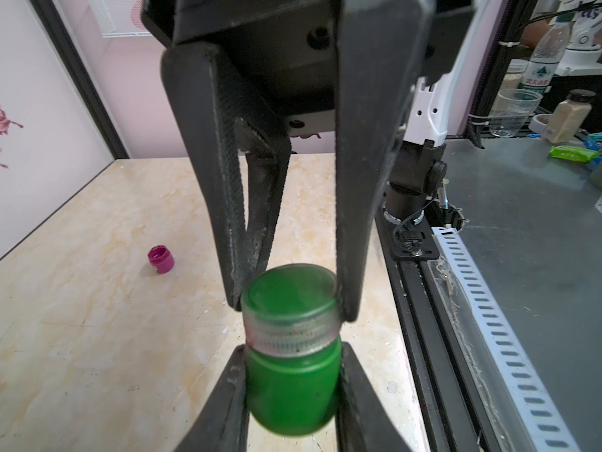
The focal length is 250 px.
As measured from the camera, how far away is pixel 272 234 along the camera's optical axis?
0.369 feet

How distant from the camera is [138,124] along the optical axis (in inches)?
28.28

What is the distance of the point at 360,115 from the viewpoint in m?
0.06

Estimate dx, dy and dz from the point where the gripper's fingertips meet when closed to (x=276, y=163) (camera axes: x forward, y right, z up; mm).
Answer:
(22, -7, 75)

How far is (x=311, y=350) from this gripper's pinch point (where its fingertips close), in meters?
0.03

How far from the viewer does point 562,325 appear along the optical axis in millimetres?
337

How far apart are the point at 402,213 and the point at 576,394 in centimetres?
26.9

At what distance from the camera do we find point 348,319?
82mm

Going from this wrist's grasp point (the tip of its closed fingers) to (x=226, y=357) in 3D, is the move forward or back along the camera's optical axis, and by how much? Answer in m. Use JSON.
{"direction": "forward", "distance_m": 0.222}

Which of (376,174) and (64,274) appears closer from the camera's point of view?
(376,174)

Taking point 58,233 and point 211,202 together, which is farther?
point 58,233

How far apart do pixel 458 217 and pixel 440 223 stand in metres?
0.04

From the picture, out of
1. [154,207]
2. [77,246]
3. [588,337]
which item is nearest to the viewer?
[588,337]

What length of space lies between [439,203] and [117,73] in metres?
0.83

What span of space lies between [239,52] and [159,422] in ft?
1.13

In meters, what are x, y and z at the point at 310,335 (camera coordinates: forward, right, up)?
(0.074, 0.003, -0.029)

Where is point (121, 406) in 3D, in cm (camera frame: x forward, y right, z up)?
(28.3, -20.4, -19.1)

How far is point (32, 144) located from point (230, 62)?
754 mm

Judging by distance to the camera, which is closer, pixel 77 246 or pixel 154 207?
pixel 77 246

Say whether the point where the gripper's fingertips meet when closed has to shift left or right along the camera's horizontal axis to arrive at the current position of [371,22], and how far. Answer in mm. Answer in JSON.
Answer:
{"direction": "right", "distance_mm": 21}

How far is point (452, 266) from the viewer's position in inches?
15.99

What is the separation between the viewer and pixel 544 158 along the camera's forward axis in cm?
62.0

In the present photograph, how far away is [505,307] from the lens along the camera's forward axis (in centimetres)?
35.5

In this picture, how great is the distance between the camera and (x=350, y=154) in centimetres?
6.7

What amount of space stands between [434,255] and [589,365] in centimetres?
18.6

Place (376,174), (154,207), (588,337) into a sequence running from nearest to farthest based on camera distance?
(376,174) → (588,337) → (154,207)

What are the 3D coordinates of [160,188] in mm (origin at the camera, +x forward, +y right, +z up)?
(607, -350, 89)
